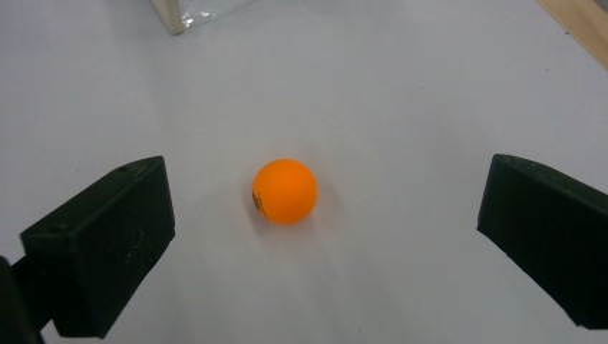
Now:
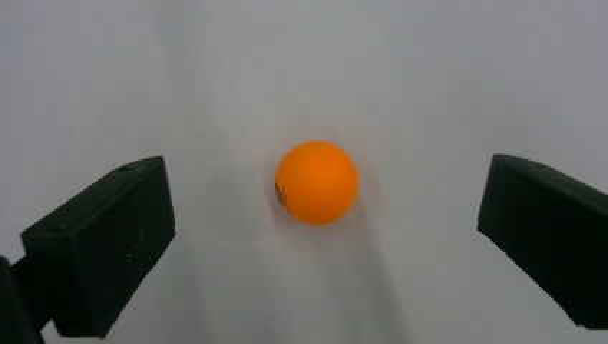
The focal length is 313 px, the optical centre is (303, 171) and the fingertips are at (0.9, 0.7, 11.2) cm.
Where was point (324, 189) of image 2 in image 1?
[291, 191]
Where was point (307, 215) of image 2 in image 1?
[279, 214]
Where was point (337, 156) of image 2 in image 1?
[299, 167]
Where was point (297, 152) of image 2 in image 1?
[269, 167]
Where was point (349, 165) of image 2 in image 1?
[309, 173]
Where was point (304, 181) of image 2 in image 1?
[276, 187]
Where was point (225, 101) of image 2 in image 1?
[203, 134]
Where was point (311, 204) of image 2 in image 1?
[282, 203]
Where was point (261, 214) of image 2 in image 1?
[241, 223]
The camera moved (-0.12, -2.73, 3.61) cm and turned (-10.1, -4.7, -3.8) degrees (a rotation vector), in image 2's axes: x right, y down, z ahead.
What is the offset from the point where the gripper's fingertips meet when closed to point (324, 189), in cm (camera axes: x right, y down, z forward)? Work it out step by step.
Match in image 1: (291, 191)
Lens distortion: small
Corrected for the turn = (291, 191) rotated by (10.1, 4.7, 3.8) degrees = (317, 136)
Disparity in y = 136 - 189 = -53 px
Pixels from centre = 136 - 171 = -35 px
Depth = (focal length · move down - pixels from centre · move ahead) / disparity = (313 · (-2.73) - (-35) · 3.61) / (-53) = (-854.49 - (-126.35)) / (-53) = -728.14 / (-53) = 13.7 cm
Right of the camera = (x - centre x) · depth / focal length = (324 - 303) · 13.7 / 313 = 0.9 cm
Down from the camera = (y - centre y) · depth / focal length = (189 - 171) · 13.7 / 313 = 0.8 cm
From the fingertips = (right, down, depth) - fingertips = (0.9, 0.8, 13.7) - (0.9, 0.7, 11.2) = (0.0, 0.1, 2.5) cm
If I closed now, would that point be between the fingertips? no
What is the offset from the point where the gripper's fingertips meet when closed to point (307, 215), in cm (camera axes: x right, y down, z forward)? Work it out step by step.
Match in image 1: (279, 214)
Lens distortion: small
Corrected for the turn = (279, 214) rotated by (10.1, 4.7, 3.8) degrees = (304, 158)
Disparity in y = 158 - 215 = -57 px
Pixels from centre = 158 - 171 = -13 px
Depth = (focal length · move down - pixels from centre · move ahead) / disparity = (313 · (-2.73) - (-13) · 3.61) / (-57) = (-854.49 - (-46.93)) / (-57) = -807.56 / (-57) = 14.2 cm
Right of the camera = (x - centre x) · depth / focal length = (307 - 303) · 14.2 / 313 = 0.2 cm
Down from the camera = (y - centre y) · depth / focal length = (215 - 171) · 14.2 / 313 = 2.0 cm
From the fingertips = (right, down, depth) - fingertips = (0.2, 2.0, 14.2) - (0.9, 0.7, 11.2) = (-0.7, 1.3, 3.0) cm
If I closed now, would that point be between the fingertips? no
